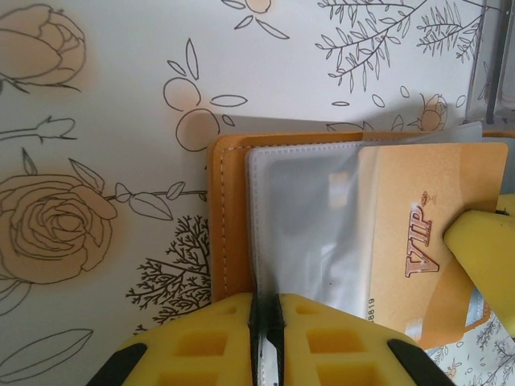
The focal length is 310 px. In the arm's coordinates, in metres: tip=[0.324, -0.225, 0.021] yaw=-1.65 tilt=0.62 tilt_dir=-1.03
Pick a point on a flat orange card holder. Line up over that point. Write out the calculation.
Flat orange card holder: pixel (228, 209)
Going straight down, the gripper lands at: (266, 308)
Offset right in the picture ~ -0.009 m
Offset up in the picture ~ 0.030 m
Picture right, in the arm's axes = (cos(yaw), sin(yaw)) = (cos(-1.65), sin(-1.65)) = (-0.079, -0.997)
Picture up, in the arm's axes = (-sin(yaw), cos(yaw)) = (0.997, -0.079)
Move = offset right * picture right + offset up * picture up = -0.009 * (-0.079, -0.997) + 0.030 * (0.997, -0.079) = (0.031, 0.007) m
Goal = tip + move = (0.324, -0.225) + (0.031, 0.007) = (0.355, -0.218) m
Length of the move = sqrt(0.031**2 + 0.007**2) = 0.032 m
Lined up to begin with (within 0.02 m)? 0.032 >= 0.02, so no
